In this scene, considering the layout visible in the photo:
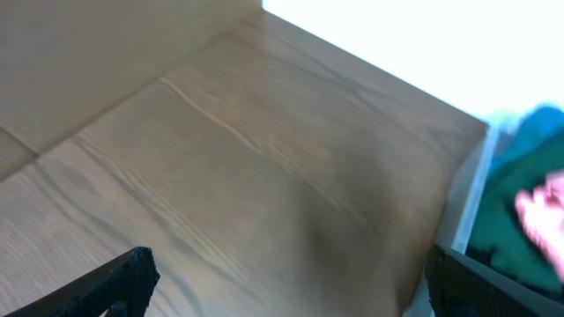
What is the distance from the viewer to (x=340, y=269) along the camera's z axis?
0.414 metres

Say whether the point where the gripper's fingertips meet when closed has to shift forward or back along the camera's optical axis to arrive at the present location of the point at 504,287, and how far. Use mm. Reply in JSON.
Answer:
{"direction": "back", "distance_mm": 32}

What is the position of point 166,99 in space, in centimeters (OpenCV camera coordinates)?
(-23.2, -11.7, 56.3)

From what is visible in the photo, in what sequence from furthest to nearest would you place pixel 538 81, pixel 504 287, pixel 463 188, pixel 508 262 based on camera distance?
pixel 538 81
pixel 463 188
pixel 508 262
pixel 504 287

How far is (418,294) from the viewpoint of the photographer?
0.399m

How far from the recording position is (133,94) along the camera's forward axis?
566 mm

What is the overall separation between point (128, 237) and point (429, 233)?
1.514 ft

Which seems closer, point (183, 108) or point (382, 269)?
point (382, 269)

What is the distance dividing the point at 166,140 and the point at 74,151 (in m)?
0.154

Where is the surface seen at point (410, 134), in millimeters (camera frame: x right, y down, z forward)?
(243, -48, 552)

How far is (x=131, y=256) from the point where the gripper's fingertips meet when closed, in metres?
0.046

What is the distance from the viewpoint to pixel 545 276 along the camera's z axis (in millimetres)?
283

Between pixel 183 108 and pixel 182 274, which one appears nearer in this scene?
pixel 182 274

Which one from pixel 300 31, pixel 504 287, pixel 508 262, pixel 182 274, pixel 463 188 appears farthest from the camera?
pixel 300 31

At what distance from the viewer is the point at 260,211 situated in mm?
453

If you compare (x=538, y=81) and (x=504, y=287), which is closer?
(x=504, y=287)

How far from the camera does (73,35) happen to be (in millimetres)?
433

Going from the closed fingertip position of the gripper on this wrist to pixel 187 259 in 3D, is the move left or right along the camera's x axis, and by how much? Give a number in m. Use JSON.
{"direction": "left", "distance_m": 0.138}

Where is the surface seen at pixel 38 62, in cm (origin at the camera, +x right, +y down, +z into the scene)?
(-36.1, -14.3, 41.6)

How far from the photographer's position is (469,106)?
58.1 centimetres

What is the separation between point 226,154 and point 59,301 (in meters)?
0.446

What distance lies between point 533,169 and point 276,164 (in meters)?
0.355

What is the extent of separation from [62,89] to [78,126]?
77mm

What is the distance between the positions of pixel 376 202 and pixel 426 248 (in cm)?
9.9

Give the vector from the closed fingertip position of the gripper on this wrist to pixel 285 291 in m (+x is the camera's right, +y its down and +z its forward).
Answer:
(0.003, 0.150, 0.299)

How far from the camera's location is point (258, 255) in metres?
0.418

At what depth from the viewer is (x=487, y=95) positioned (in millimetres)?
544
